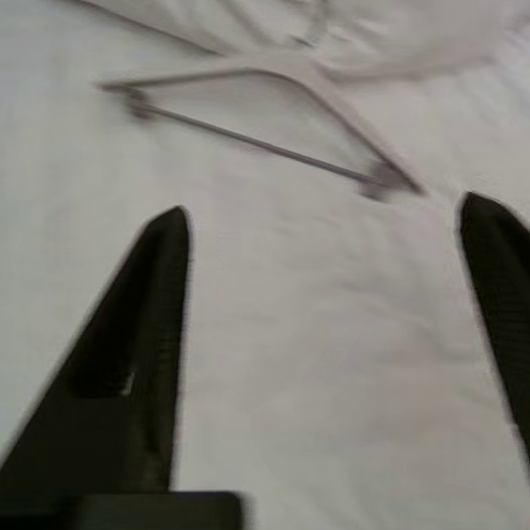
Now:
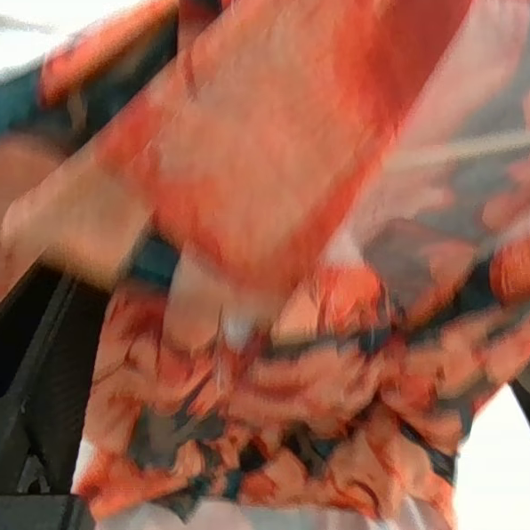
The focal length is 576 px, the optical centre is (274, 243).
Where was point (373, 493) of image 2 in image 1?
out of view
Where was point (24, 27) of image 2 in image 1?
[359, 80]
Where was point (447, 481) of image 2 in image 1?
out of view
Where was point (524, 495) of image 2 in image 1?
out of view
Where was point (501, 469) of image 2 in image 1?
out of view
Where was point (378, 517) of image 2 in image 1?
out of view
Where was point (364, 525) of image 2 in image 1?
out of view
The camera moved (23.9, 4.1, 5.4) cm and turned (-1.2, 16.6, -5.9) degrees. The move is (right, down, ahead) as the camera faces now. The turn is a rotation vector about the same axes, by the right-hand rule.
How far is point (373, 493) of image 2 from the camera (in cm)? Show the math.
Match in image 1: out of view, so can't triangulate
Estimated depth ≈ 49.9 cm
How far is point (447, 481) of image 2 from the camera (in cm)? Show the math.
Match in image 1: out of view, so can't triangulate
Estimated depth ≈ 52.8 cm
